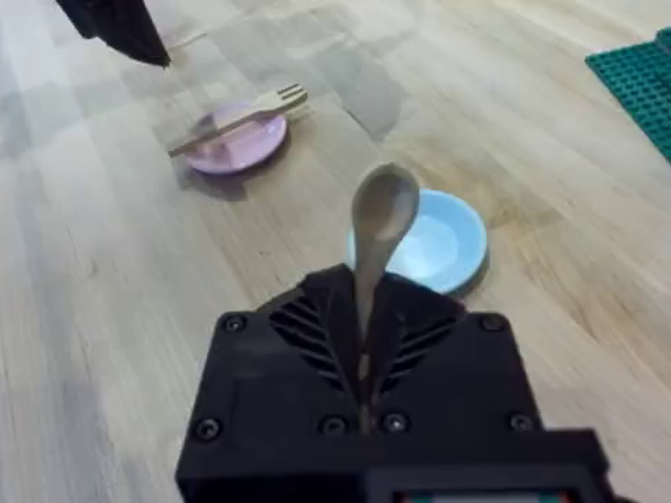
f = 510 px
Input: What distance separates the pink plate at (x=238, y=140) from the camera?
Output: 38.9 cm
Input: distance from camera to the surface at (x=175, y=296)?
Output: 31.5 cm
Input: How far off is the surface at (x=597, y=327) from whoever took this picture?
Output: 25.1 cm
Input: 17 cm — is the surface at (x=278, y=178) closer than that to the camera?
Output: no
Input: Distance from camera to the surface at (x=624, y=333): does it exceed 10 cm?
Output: yes
